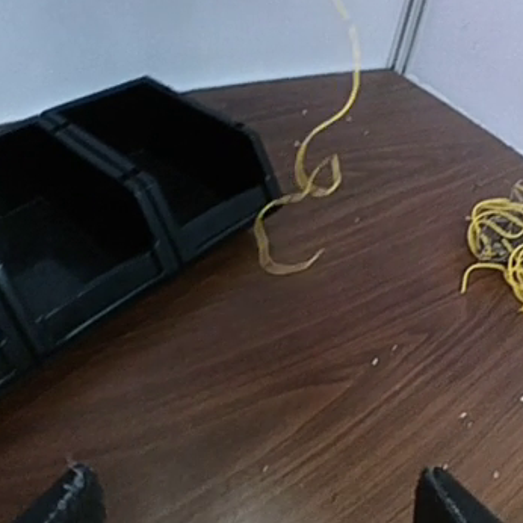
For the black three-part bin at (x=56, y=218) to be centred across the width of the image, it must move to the right.
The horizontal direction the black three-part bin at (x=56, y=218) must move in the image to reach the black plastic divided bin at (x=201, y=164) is right.
